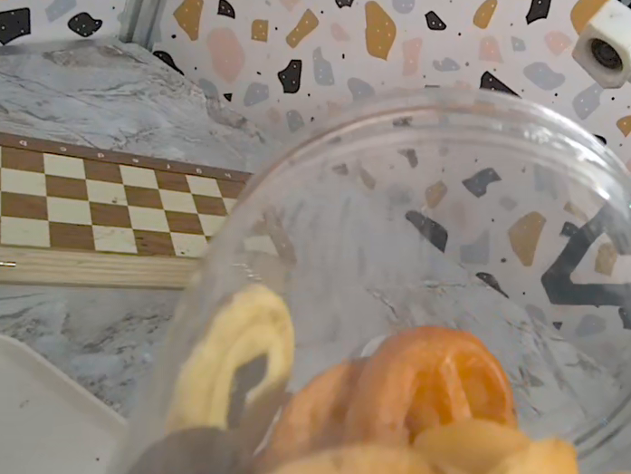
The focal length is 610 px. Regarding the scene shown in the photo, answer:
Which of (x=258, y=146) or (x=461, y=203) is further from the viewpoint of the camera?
(x=258, y=146)

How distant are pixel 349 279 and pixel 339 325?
0.014m

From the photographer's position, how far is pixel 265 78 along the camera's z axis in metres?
0.769

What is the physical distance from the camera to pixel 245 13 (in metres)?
0.754

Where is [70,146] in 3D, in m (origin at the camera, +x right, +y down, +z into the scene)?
(-0.178, -0.066, 0.509)

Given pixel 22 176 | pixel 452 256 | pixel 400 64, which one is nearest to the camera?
pixel 452 256

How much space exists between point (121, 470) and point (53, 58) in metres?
0.669

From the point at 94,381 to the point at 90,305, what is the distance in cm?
5.7

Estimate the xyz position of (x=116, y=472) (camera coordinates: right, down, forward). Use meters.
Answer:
(-0.020, 0.023, 0.073)

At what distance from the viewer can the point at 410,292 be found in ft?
0.370

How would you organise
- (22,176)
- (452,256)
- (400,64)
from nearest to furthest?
1. (452,256)
2. (22,176)
3. (400,64)

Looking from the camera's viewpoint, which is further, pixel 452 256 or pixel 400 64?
pixel 400 64

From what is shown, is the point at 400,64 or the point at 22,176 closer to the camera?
the point at 22,176

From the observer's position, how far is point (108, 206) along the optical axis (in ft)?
1.551

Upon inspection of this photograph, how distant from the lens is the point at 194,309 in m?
0.104

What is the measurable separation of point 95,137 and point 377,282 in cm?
52.8

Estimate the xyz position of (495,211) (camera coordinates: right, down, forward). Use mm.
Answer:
(39, -5, 126)

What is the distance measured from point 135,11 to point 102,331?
49.3 cm

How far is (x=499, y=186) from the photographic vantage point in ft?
0.418

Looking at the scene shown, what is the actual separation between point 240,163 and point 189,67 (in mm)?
222

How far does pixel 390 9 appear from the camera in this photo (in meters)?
0.673

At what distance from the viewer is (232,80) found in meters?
0.790

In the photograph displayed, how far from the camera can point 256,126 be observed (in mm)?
729
